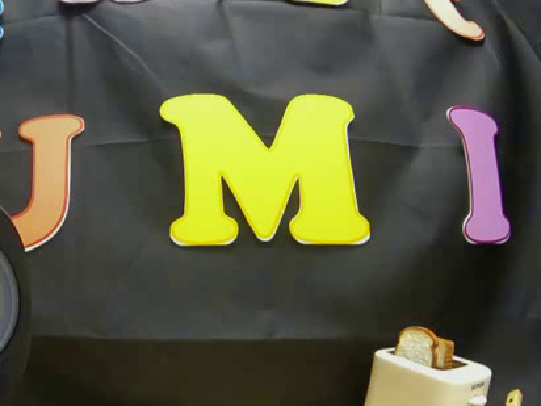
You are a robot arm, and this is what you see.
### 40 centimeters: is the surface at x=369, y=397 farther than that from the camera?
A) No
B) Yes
B)

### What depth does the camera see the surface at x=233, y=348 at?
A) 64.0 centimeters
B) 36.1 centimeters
A)

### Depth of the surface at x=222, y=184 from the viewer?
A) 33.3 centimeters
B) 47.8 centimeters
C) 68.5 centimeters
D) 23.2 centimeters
C)

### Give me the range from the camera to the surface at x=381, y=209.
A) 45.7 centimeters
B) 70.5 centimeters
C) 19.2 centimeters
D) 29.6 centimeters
B)

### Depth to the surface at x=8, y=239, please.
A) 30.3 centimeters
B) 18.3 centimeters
A)

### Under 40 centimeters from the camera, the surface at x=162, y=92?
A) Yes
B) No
B)

